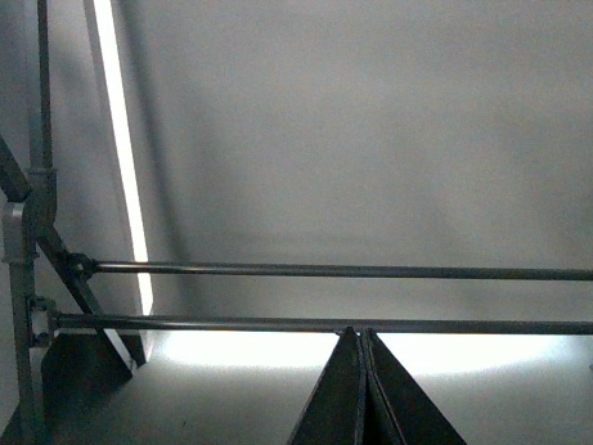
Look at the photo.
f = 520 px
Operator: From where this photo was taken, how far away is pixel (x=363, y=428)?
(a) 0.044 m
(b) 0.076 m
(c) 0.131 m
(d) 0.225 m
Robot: (b) 0.076 m
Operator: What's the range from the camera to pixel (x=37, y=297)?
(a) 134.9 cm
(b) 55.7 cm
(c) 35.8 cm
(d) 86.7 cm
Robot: (d) 86.7 cm
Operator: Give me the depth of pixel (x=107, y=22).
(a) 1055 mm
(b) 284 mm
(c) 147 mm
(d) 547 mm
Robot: (a) 1055 mm
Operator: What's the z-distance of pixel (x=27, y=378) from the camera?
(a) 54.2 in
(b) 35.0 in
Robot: (b) 35.0 in
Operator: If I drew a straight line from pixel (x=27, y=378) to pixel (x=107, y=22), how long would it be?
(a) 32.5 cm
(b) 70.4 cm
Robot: (b) 70.4 cm
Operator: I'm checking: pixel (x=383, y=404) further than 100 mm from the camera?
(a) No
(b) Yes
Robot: (a) No
